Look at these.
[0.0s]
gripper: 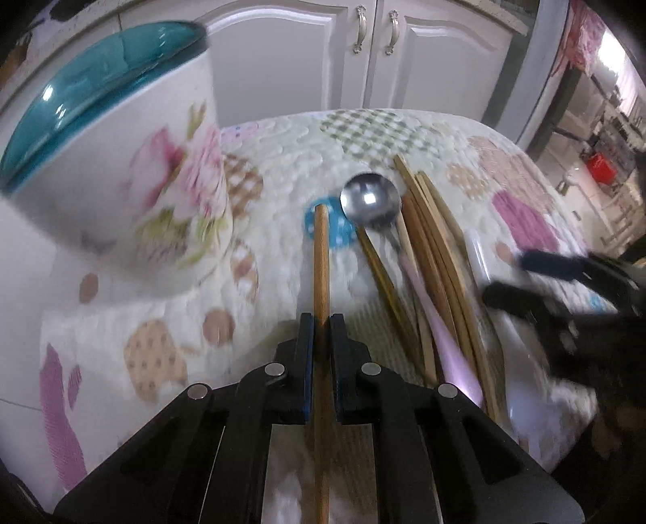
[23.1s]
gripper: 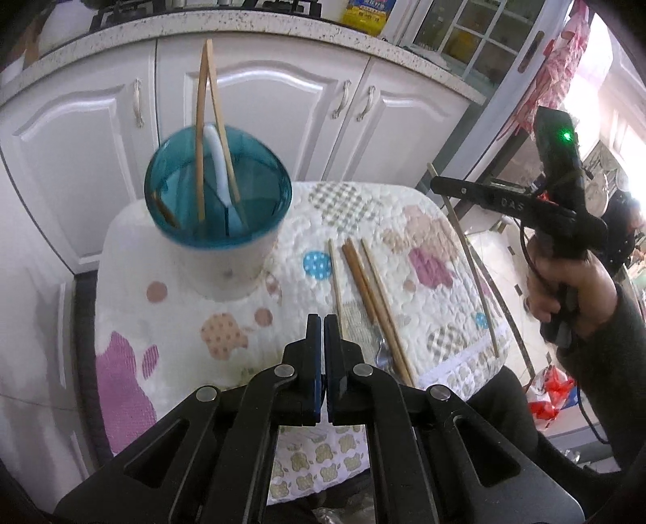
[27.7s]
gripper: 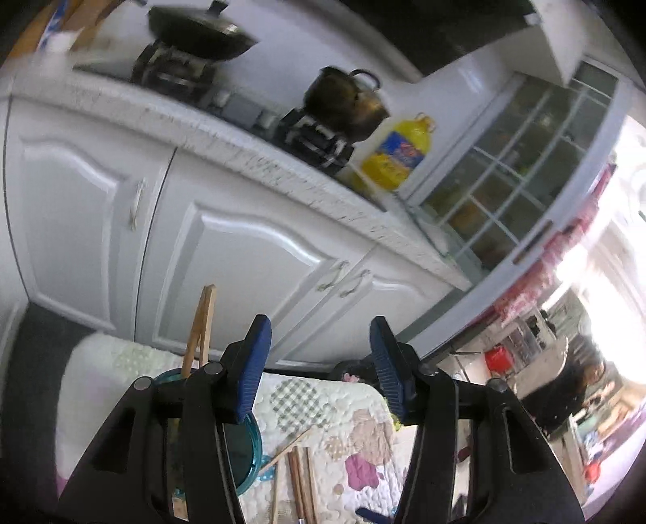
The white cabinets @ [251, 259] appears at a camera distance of 498 millimetres.
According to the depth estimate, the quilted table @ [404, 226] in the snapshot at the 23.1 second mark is 406 millimetres from the camera.
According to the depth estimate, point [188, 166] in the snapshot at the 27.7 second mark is 334 millimetres from the camera.
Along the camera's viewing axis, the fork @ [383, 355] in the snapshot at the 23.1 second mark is 268 millimetres out.
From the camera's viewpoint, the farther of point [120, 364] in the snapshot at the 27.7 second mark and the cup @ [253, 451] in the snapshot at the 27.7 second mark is point [120, 364] in the snapshot at the 27.7 second mark.
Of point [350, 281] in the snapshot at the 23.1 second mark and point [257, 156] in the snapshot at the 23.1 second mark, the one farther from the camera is point [350, 281] in the snapshot at the 23.1 second mark.
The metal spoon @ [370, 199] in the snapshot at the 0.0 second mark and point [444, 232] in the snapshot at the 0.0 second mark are 56 millimetres apart.
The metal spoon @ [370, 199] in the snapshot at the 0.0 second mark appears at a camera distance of 157 millimetres.
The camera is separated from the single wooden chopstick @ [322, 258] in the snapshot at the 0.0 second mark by 143 millimetres.
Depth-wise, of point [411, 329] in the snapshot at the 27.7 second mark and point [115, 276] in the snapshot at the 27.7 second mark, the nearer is point [115, 276] in the snapshot at the 27.7 second mark.
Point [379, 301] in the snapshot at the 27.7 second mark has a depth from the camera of 727 millimetres.
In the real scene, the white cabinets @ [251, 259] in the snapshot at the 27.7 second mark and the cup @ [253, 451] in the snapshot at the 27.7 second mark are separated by 377 millimetres, point to point.
